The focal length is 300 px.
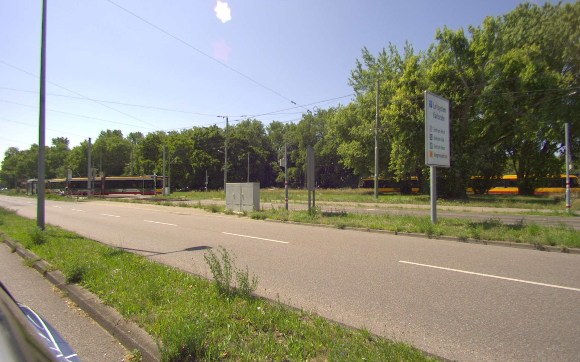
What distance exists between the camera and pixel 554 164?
3142 centimetres

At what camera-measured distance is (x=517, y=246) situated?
7691 mm

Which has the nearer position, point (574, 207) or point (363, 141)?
point (574, 207)

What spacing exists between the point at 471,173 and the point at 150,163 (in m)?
75.3

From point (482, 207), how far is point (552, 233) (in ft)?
41.1

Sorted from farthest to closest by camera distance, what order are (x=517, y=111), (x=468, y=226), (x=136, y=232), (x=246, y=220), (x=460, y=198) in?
(x=460, y=198), (x=517, y=111), (x=246, y=220), (x=136, y=232), (x=468, y=226)

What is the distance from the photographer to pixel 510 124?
24001mm

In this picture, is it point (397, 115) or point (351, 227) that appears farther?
point (397, 115)

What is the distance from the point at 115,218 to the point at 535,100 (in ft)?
103

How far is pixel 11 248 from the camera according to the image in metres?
7.20

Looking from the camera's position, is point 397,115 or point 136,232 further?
point 397,115

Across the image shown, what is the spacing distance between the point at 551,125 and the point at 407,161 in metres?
18.9

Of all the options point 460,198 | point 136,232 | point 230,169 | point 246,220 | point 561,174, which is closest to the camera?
point 136,232

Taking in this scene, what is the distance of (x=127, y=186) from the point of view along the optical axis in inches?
2258

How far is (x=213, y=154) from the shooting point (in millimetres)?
71375

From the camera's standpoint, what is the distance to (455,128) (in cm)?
2433

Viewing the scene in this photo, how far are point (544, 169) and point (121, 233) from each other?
39.1 meters

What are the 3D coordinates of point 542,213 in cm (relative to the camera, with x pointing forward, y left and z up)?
(1480, -1260, -158)

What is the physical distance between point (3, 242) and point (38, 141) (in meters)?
2.83

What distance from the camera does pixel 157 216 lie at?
17.3 metres

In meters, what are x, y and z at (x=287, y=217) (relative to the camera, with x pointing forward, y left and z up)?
(13.15, -0.09, -1.61)

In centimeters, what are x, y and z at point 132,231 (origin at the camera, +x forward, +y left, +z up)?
(1028, 522, -172)

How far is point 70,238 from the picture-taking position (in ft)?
26.8
